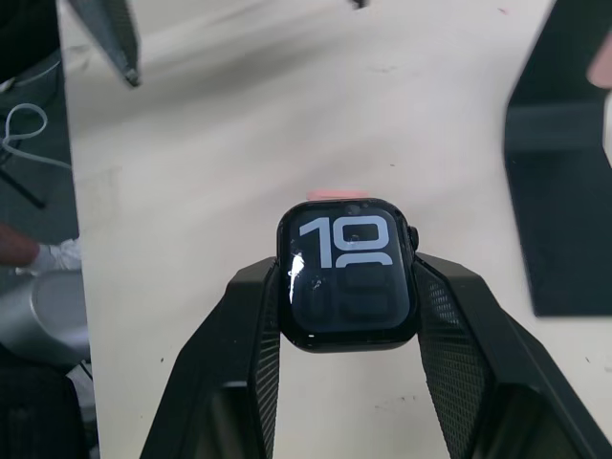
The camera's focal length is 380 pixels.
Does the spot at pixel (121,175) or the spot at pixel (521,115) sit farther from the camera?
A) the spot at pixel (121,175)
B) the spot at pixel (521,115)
A
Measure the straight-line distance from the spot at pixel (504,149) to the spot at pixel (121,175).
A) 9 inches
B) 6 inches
A
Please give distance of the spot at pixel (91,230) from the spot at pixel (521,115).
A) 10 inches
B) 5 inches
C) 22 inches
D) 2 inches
A
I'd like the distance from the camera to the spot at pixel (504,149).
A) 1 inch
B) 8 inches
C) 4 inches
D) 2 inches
B
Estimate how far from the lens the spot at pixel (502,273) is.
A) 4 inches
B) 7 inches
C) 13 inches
B
